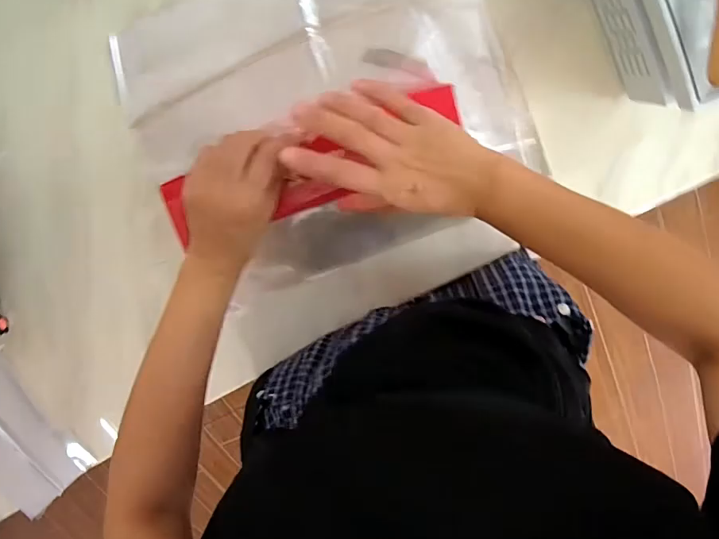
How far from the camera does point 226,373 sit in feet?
2.020

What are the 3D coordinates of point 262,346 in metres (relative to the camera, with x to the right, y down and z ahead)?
(-0.123, 0.092, 0.600)

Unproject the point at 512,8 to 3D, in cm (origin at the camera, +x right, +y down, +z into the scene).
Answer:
(14.0, -27.5, 43.9)

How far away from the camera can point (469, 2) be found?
0.440 m

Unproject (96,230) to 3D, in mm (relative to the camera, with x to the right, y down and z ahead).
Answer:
(-326, -51, 534)

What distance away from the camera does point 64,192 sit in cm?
51.9

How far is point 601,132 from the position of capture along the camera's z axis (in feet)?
1.551

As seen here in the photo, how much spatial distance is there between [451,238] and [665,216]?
40.54 inches

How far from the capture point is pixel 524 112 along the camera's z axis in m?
0.471

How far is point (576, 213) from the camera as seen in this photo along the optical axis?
0.305 meters

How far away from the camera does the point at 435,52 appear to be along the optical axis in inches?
17.96

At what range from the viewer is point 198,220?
354mm

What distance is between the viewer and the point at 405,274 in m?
0.542
